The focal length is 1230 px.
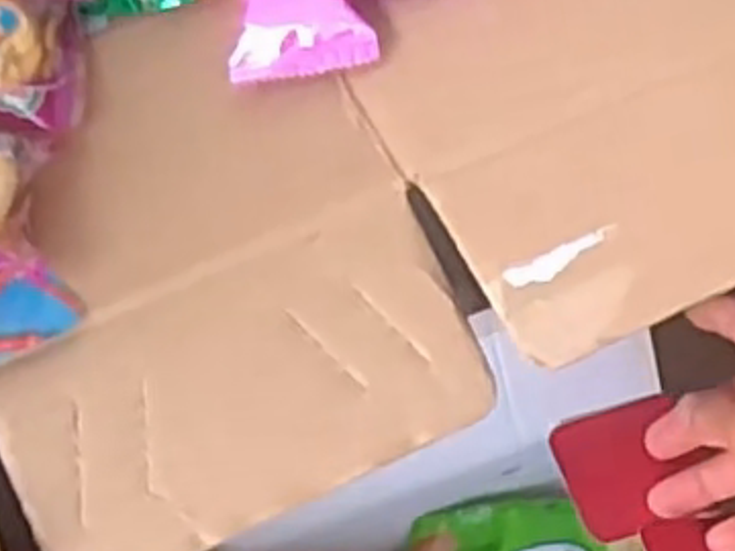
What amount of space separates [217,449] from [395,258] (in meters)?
0.076

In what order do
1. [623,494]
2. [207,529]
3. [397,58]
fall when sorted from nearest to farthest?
[207,529] < [397,58] < [623,494]

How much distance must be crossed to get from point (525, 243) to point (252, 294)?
81 millimetres

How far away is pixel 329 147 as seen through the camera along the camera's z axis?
0.378 metres

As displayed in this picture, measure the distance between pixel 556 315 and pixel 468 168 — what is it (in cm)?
5.5

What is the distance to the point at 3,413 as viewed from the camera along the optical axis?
349 mm

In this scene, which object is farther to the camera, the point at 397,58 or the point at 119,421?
the point at 397,58

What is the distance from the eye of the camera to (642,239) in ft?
1.160

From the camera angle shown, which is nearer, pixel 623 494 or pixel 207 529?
pixel 207 529

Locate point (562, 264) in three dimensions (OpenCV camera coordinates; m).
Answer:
(0.056, -0.003, 0.353)

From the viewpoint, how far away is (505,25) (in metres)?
0.391

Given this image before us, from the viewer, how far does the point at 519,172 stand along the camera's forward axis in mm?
369

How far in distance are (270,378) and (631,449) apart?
0.659 ft

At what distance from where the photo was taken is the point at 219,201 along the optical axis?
0.372 meters

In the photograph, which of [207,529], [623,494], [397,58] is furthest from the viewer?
[623,494]

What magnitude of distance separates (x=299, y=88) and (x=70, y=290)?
0.095 metres

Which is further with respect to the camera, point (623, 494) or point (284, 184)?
point (623, 494)

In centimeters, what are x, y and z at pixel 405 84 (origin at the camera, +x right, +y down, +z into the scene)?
(1.2, -6.0, 38.5)

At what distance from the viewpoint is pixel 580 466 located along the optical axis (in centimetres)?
50.1

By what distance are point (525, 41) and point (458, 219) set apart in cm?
6.6

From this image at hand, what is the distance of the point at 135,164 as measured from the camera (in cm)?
37.9

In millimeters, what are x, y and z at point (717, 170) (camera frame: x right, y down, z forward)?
(103, -31, 359)

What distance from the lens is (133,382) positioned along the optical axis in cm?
35.4
